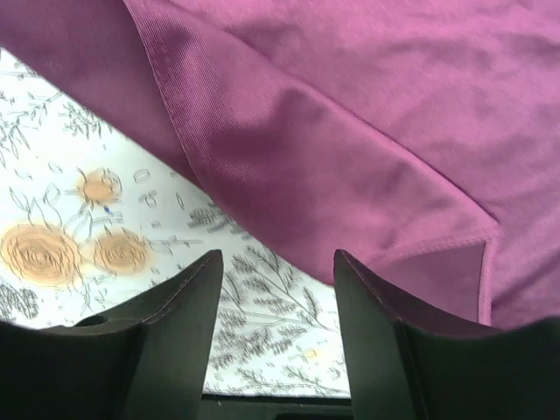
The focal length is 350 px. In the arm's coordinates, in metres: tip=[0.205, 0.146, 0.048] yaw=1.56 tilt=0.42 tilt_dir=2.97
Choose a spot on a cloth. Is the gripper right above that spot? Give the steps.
Cloth: at (383, 130)
Spot straight below the gripper: (273, 218)
Gap right in the image ≈ 0.055 m
Gap up in the image ≈ 0.047 m
Image right, in the arm's axes = (cos(yaw), sin(yaw)) = (cos(1.56), sin(1.56)) = (0.011, 1.000)
Image up, in the arm's axes = (-sin(yaw), cos(yaw)) = (-1.000, 0.011)
Move = gap right · image right + gap up · image up = 0.055 · (0.011, 1.000) + 0.047 · (-1.000, 0.011) = (-0.046, 0.056) m
New position = tip + move = (0.205, 0.146) + (-0.046, 0.056) = (0.159, 0.202) m
Distance to move = √((-0.046)² + 0.056²) = 0.072 m
Lined up (within 0.02 m)? 0.072 ≥ 0.02, so no
